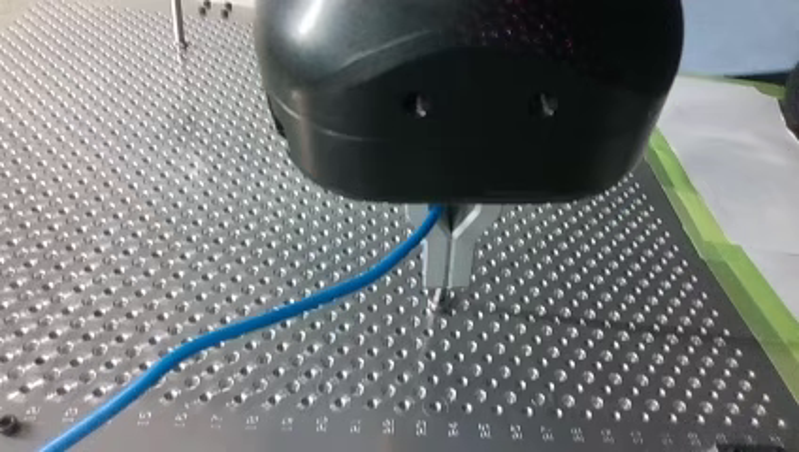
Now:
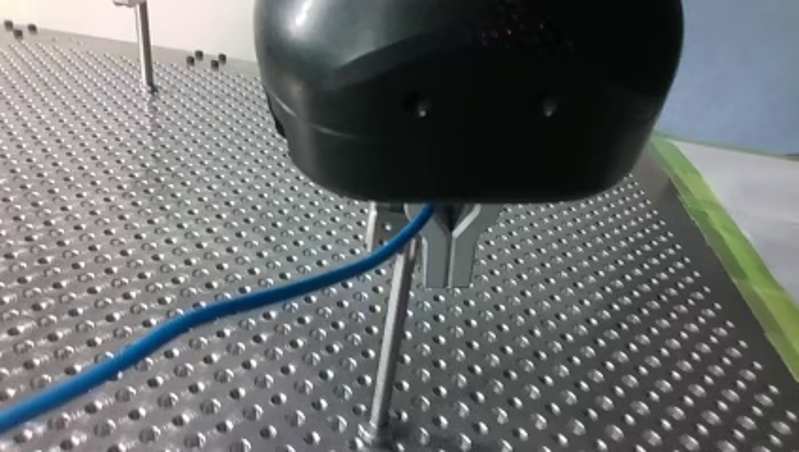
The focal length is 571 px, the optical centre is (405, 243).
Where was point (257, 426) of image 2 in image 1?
[365, 305]
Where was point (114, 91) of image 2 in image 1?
[152, 50]
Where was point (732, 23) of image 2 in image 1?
out of view
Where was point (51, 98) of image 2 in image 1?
[105, 61]
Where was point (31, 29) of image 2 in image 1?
out of view
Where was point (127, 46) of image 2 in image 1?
out of view
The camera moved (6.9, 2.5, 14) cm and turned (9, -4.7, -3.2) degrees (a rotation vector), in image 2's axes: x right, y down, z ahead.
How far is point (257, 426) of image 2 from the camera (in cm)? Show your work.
Match in image 1: (365, 305)
Lens distortion: small
With the camera's turn undone = (365, 305) rotated by (-9, 4.7, 3.2) degrees = (405, 397)
Parallax in x = 405 - 257 = 148 px
Pixels from centre = 405 - 405 = 0 px
Depth = (focal length * move right - pixels from centre * move ahead) / parallax = (571 * 6.9 - 0 * 14) / 148 = (3939.9 - 0) / 148 = 3939.9 / 148 = 26.6 cm
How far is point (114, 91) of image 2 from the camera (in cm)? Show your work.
Match in image 1: (152, 50)
Lens distortion: small
With the camera's turn undone = (152, 50) rotated by (-9, 4.7, 3.2) degrees = (223, 139)
Parallax in x = 223 - 114 = 109 px
Pixels from centre = 223 - 405 = -182 px
Depth = (focal length * move right - pixels from centre * move ahead) / parallax = (571 * 6.9 - (-182) * 14) / 109 = (3939.9 - (-2548)) / 109 = 6487.9 / 109 = 59.5 cm
